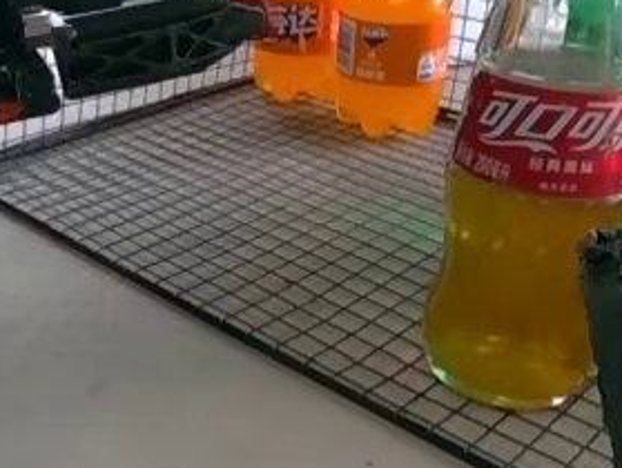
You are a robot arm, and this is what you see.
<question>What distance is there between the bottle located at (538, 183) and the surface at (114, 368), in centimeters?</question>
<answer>15.1 cm</answer>
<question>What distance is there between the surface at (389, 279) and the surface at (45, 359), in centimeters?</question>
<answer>14.2 cm</answer>
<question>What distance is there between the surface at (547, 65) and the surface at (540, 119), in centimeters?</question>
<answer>1.6 cm</answer>
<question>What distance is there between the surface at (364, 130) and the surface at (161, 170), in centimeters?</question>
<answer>11.8 cm</answer>
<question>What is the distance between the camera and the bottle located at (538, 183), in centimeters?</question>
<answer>27.1 cm</answer>
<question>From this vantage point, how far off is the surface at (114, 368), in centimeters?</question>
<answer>30.2 cm</answer>
